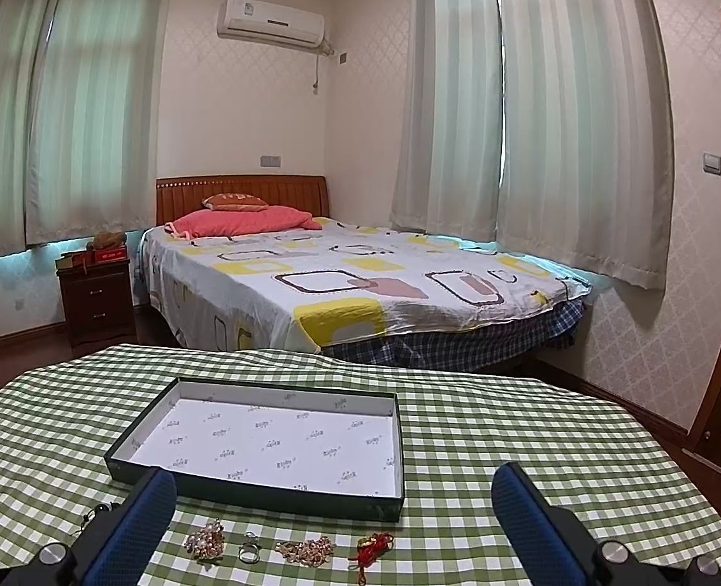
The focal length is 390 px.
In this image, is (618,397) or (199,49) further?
(199,49)

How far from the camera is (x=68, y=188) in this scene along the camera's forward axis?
1.884 m

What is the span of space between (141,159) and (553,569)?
269.3cm

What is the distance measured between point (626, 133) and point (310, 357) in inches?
61.82

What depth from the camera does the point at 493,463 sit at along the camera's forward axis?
17.06 inches

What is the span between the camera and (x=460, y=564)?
0.924ft

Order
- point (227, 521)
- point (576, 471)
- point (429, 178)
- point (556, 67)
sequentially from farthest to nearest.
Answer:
point (429, 178), point (556, 67), point (576, 471), point (227, 521)

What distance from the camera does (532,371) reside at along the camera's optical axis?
71.75 inches

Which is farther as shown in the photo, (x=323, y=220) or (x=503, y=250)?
(x=323, y=220)

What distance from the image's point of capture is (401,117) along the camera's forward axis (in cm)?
242.5

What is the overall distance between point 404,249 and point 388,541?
157.9 cm

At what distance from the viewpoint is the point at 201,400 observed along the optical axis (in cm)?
53.1

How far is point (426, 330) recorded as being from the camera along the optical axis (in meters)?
0.968

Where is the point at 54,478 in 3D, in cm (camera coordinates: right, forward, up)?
(-36.5, 31.8, -20.4)

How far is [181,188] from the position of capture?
242.2 cm

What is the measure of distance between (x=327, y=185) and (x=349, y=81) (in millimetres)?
905

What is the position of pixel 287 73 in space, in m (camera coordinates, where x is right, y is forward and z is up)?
(-0.536, 2.770, 1.805)

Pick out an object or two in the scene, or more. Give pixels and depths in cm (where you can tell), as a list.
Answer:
- gold chain (307, 550)
- shallow dark-green box (253, 493): 32.9 cm
- ring (249, 550)
- red knot tassel (371, 549): 28.7 cm
- crystal brooch (205, 540): 27.1 cm
- round table (598, 454): 44.8 cm
